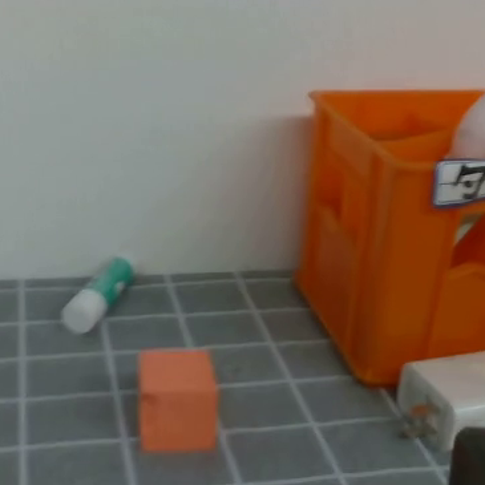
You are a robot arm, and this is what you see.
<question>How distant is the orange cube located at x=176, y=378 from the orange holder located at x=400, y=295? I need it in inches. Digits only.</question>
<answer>5.3</answer>
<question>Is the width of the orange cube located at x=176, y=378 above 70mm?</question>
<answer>no</answer>
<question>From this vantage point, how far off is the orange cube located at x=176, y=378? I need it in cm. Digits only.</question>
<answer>40.1</answer>
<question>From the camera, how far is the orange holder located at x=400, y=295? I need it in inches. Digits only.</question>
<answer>17.3</answer>
